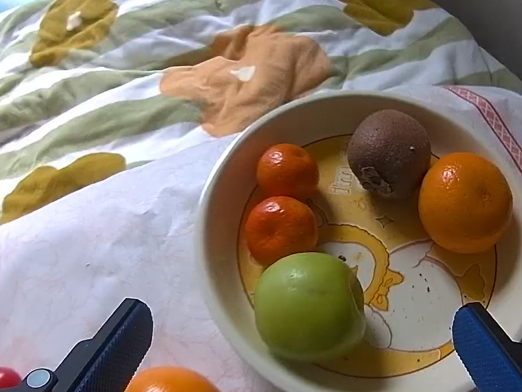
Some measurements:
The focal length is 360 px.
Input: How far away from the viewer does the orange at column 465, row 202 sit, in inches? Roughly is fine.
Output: About 7 inches.
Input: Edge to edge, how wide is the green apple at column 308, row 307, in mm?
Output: About 48 millimetres.
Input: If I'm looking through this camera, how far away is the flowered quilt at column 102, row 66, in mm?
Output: About 572 millimetres.
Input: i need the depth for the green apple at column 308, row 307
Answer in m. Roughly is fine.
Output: About 0.14 metres.
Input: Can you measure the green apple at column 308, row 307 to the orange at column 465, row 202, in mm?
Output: About 98 millimetres.
